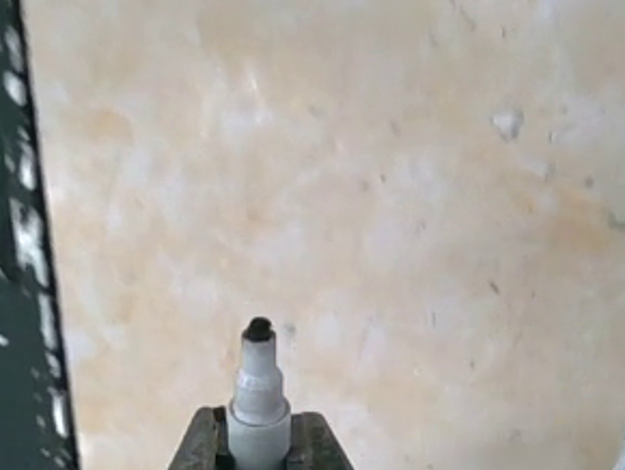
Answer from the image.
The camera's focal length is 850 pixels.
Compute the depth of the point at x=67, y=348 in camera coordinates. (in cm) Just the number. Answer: 29.5
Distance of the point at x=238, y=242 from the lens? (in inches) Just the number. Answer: 10.9
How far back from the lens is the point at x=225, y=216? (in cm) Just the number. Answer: 28.1
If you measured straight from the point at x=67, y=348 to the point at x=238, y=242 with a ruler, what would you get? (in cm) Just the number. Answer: 7.5
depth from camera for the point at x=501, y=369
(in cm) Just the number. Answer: 23.8
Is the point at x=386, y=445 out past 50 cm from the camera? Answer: No
